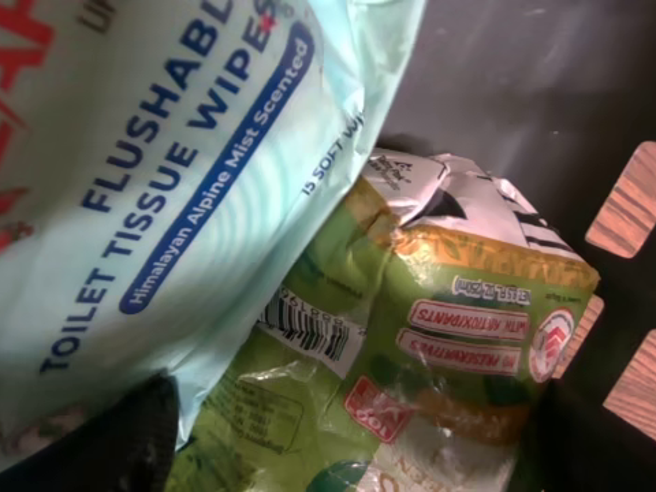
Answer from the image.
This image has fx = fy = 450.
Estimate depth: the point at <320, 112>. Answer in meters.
Its depth is about 0.077 meters.

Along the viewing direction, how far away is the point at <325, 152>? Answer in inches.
About 3.2 inches.

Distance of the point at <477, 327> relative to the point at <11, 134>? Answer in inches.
My estimate is 2.8 inches.

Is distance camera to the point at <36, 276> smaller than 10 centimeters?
Yes

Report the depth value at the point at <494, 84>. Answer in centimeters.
Its depth is about 9.8 centimeters.

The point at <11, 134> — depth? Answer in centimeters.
About 5.6 centimeters.

